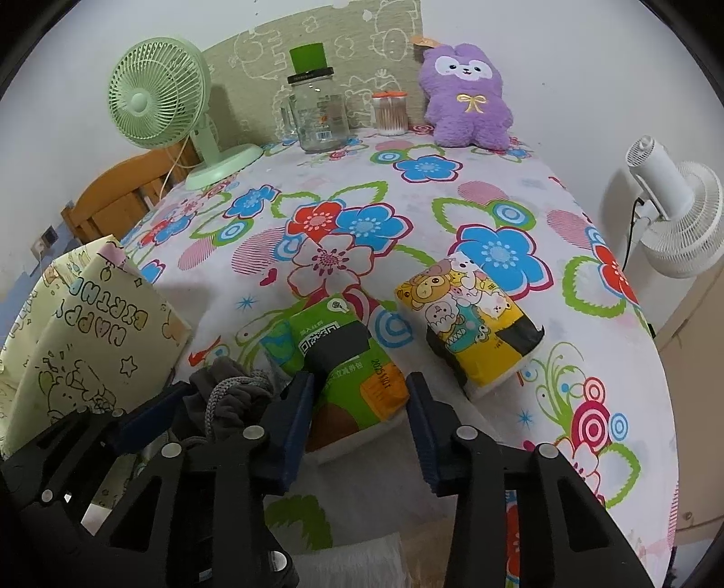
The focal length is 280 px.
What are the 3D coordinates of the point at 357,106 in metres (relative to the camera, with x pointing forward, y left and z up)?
(0.438, 0.005, 0.399)

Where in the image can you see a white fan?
(679, 213)

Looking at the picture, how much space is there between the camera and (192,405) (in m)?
0.12

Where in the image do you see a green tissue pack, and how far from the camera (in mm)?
[344, 367], 122 mm

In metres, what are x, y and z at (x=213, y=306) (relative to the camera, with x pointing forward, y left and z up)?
(0.201, 0.117, 0.003)

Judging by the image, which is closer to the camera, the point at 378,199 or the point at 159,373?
the point at 159,373

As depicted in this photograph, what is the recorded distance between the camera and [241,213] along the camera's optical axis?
0.981ft

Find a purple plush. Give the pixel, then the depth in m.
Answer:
(466,100), 0.293 m

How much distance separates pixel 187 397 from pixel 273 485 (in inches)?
3.38

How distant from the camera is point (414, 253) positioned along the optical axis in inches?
7.89

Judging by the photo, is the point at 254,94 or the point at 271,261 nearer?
the point at 271,261

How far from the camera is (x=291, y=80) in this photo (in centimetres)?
30.4

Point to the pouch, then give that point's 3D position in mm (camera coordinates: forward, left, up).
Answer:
(226, 398), at (110, 60, -40)

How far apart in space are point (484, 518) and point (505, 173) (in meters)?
0.35

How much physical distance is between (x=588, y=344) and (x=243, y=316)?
234 millimetres

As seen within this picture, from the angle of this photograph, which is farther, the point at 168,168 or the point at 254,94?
the point at 168,168

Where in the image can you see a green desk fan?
(159, 104)

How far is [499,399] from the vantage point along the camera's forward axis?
124 mm

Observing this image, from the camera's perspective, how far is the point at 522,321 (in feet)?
0.41

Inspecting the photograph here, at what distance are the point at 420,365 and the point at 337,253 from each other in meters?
0.11

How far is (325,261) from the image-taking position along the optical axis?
8.29 inches

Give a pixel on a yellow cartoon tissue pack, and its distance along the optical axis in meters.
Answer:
(471, 321), 0.126 meters

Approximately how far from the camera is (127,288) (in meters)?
0.12
